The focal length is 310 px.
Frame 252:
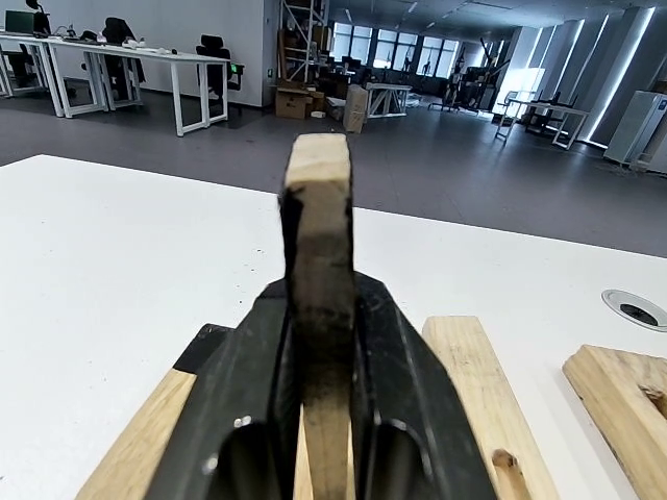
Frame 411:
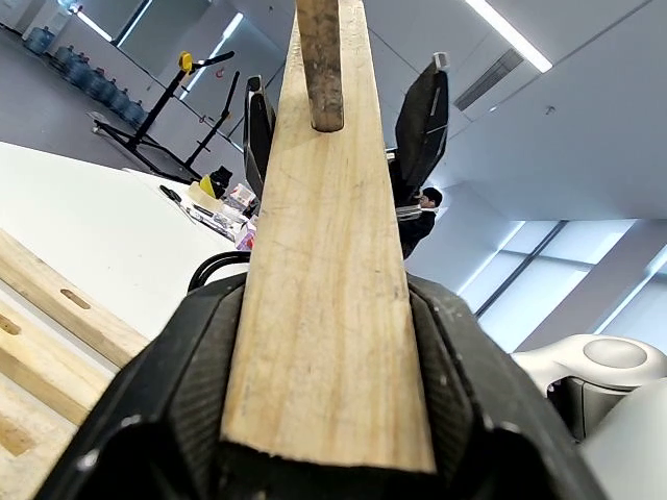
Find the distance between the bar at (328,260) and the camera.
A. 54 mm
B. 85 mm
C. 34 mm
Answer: B. 85 mm
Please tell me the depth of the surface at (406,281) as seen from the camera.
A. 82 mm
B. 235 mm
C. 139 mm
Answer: A. 82 mm
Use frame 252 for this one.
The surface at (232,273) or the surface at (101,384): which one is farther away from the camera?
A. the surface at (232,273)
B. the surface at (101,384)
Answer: A. the surface at (232,273)
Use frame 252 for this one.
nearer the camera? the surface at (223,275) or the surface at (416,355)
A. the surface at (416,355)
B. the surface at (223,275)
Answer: A. the surface at (416,355)
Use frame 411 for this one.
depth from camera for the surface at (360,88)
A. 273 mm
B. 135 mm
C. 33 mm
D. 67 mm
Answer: B. 135 mm
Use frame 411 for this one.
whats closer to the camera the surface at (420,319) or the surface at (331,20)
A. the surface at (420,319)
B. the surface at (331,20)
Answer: A. the surface at (420,319)
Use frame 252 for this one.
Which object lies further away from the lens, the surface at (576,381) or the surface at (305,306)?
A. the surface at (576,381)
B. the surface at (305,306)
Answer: A. the surface at (576,381)
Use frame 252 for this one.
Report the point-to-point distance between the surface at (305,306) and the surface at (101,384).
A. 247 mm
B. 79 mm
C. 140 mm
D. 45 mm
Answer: C. 140 mm
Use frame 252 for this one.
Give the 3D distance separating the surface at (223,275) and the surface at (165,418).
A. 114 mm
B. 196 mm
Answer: A. 114 mm
